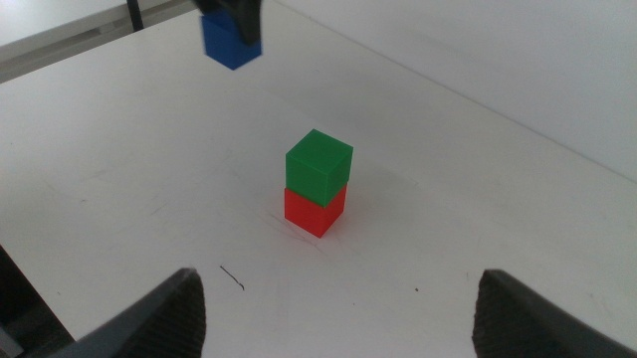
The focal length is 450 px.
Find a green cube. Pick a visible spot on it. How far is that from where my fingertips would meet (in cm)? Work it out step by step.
Where the fingertips would meet: at (343, 297), depth ≈ 11.9 cm
Green cube: at (319, 157), depth ≈ 44.9 cm
Forward = object depth - fingertip depth = 44.9 - 11.9 = 33.0 cm
Right of the fingertips ≈ -0.5 cm
Down from the fingertips ≈ -5.2 cm
Total distance = √(forward² + right² + down²) = √(33.0² + (-0.5)² + (-5.2)²) = 33.4 cm
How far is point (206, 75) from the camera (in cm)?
72.6
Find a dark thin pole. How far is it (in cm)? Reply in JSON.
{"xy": [133, 16], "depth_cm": 81.4}
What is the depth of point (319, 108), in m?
0.686
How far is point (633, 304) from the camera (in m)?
0.487
